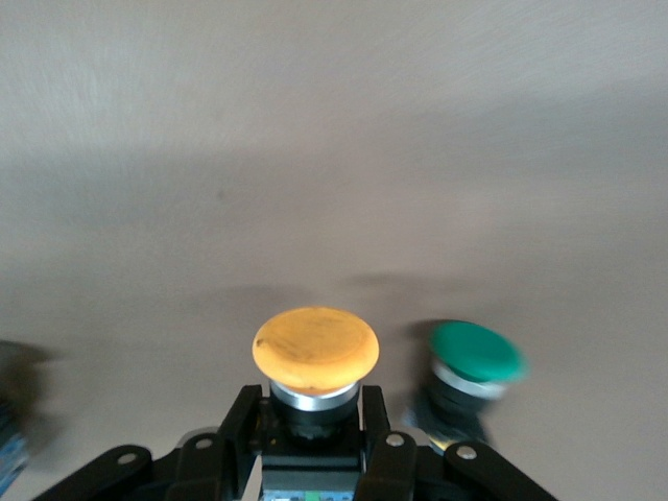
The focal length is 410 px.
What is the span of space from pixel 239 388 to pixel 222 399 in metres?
0.011

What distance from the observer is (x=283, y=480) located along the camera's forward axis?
0.128m

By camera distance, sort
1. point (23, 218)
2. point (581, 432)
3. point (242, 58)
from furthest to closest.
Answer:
point (581, 432) > point (23, 218) > point (242, 58)

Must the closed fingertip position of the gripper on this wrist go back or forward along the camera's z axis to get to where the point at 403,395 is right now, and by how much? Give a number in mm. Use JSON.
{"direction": "forward", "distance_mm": 40}

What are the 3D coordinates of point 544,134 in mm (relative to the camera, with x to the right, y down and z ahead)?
(83, -48, 161)

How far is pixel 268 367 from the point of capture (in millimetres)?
116

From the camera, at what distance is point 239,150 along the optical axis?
0.163 m

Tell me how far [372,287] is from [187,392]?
0.354 feet

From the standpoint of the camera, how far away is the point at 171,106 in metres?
0.158

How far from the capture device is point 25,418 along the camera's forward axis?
0.208 m

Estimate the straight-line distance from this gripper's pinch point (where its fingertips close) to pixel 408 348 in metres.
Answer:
0.057

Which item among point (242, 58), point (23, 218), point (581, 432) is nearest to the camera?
point (242, 58)

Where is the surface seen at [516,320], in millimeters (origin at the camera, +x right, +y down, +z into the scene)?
(85, 31, 190)

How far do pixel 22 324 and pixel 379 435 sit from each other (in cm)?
17.7

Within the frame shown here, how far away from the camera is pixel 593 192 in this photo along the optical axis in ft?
0.554

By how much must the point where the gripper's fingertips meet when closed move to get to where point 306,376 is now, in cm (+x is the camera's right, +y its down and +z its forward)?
(0.2, -2.9, -5.2)

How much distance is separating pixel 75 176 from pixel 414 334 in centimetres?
16.4

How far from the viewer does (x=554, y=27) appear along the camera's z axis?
148 millimetres

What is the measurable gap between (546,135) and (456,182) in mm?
39

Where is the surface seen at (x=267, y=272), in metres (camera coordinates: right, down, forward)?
(-0.031, 0.008, 0.181)

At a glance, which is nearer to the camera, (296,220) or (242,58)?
(242,58)

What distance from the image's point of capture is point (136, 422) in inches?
8.22

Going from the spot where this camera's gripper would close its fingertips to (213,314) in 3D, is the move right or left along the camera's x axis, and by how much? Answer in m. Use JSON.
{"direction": "left", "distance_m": 0.047}

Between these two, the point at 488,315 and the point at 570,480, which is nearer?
the point at 488,315

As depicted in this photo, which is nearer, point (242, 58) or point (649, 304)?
point (242, 58)

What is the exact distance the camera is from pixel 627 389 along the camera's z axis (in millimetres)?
201

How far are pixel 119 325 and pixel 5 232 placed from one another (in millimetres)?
62
